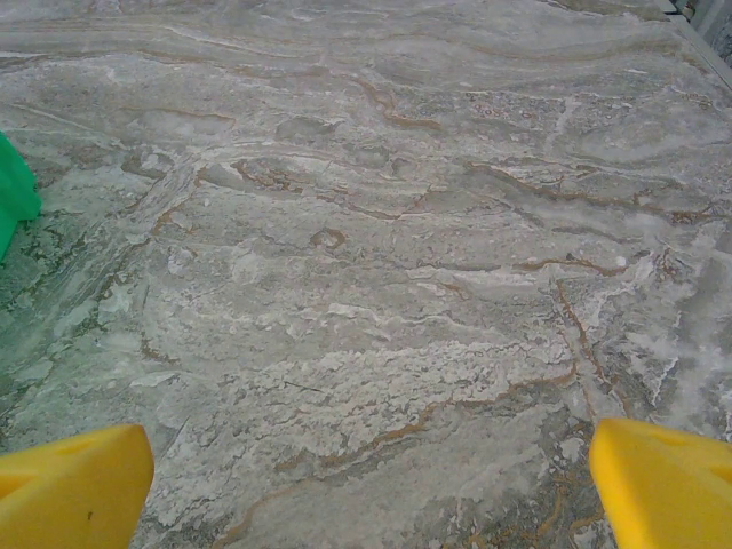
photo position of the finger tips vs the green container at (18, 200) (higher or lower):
lower
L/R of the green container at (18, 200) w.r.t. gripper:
left
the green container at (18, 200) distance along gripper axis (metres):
0.118
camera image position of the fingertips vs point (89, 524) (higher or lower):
higher
